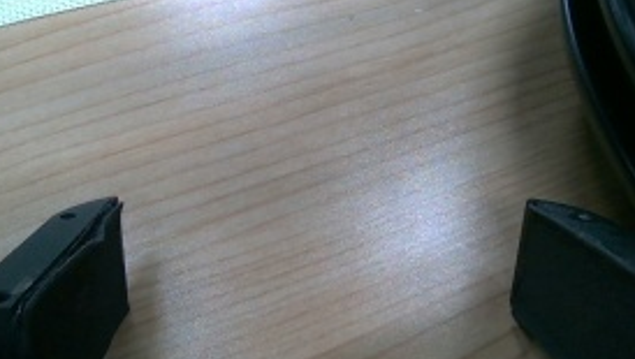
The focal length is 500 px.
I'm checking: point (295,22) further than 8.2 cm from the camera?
Yes.
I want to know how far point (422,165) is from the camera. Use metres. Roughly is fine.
0.12 m.
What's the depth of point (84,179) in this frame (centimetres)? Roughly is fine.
11 cm.
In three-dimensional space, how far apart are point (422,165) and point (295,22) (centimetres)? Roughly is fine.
6 cm.
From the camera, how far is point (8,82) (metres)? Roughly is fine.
0.12 m.
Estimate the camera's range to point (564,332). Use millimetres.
80 mm.
